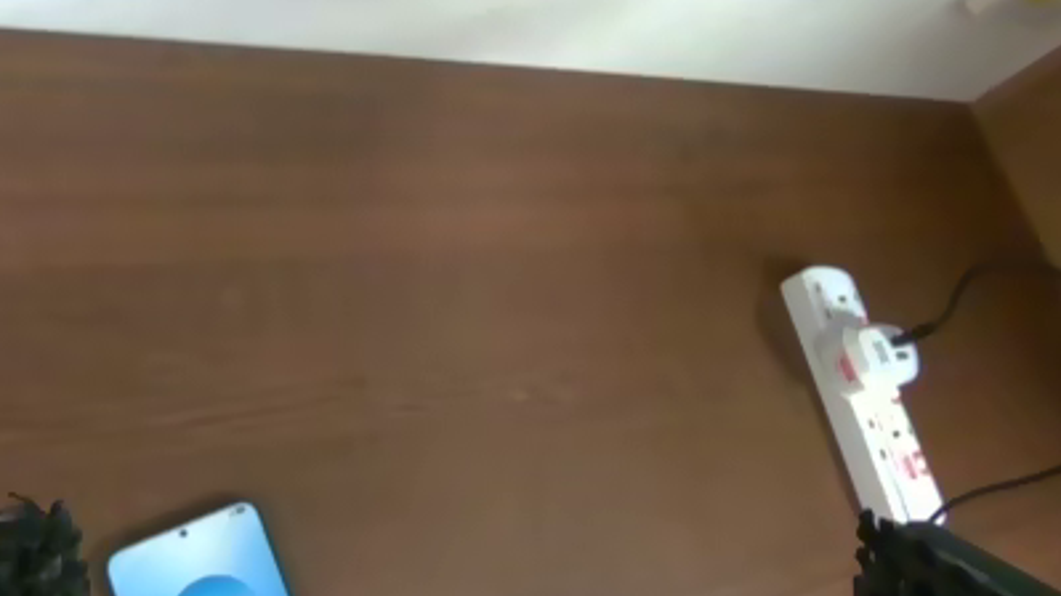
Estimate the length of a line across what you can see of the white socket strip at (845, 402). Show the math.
Real size ≈ 5.0 cm
Edge pixels: (824, 411), (885, 386)
Size in the image = √((885 − 824)² + (411 − 386)²) = 66 px
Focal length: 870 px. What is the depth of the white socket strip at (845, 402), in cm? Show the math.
Distance = focal length × real size / size in the image = 870 × 5.0 / 66 = 65.9 cm
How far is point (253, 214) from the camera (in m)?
0.508
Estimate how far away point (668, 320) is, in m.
0.620
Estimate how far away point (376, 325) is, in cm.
51.2
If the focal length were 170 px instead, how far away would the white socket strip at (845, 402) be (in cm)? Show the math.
Distance = focal length × real size / size in the image = 170 × 5.0 / 66 = 12.9 cm
